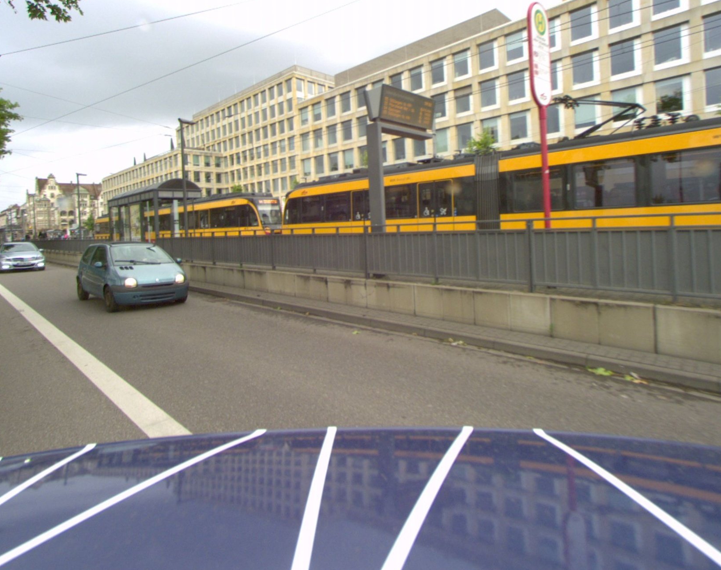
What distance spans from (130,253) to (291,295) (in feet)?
12.8

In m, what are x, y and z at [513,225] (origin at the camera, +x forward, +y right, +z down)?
(13.18, 4.89, -1.95)

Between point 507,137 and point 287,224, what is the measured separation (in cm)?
2587

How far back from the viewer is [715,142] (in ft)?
31.9

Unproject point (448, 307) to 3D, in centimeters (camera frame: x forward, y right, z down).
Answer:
(605, 126, 30)

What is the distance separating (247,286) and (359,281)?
3.63 m

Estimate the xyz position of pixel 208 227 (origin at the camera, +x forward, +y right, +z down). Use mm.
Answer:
(27037, -10685, -4035)

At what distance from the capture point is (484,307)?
5.66m

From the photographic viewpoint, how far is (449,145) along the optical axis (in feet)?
136

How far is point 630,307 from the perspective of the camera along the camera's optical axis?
4639 mm

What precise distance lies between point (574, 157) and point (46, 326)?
13710 millimetres

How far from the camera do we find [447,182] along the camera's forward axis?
47.6ft

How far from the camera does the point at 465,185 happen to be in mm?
14052

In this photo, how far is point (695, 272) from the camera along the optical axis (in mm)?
4259

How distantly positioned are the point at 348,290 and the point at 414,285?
137 centimetres

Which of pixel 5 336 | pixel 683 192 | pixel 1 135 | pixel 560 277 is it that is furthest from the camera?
pixel 1 135

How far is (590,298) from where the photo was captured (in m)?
4.91

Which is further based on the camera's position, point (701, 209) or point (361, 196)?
point (361, 196)

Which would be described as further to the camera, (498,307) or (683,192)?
(683,192)

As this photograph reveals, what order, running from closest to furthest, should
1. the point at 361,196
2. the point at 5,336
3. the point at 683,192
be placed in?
1. the point at 5,336
2. the point at 683,192
3. the point at 361,196

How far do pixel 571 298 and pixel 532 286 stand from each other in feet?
1.44

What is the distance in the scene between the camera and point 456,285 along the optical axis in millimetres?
6035

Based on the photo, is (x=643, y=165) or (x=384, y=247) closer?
(x=384, y=247)
